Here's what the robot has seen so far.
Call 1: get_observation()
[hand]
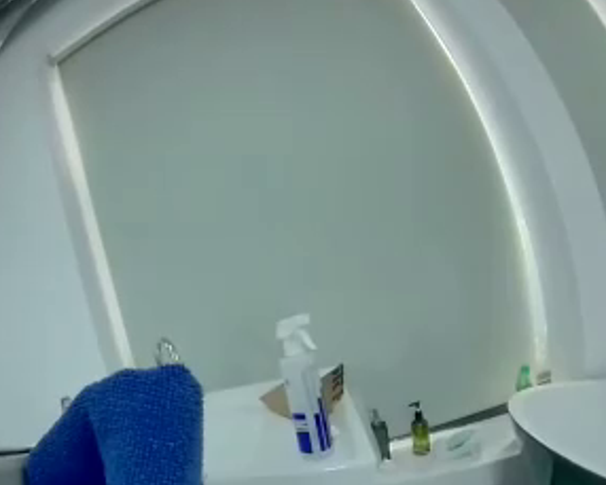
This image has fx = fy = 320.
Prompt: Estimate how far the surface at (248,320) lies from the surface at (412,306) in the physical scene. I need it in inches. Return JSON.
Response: {"answer_in": 22.1}

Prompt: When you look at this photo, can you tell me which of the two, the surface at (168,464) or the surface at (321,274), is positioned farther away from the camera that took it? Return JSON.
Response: {"answer": "surface at (321,274)"}

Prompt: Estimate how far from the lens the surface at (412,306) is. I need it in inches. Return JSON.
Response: {"answer_in": 45.2}

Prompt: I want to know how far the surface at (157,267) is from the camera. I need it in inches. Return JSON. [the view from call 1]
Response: {"answer_in": 44.4}

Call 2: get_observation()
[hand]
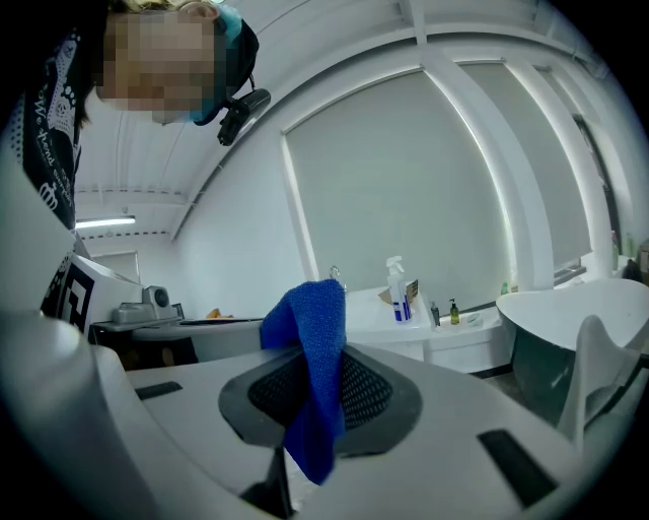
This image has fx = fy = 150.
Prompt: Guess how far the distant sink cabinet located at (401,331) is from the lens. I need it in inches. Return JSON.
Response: {"answer_in": 17.1}

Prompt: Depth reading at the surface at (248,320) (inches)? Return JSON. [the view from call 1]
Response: {"answer_in": 43.7}

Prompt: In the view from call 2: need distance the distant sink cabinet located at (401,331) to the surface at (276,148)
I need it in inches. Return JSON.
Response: {"answer_in": 67.2}

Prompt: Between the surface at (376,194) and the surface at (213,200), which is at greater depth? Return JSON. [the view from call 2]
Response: {"answer": "surface at (213,200)"}

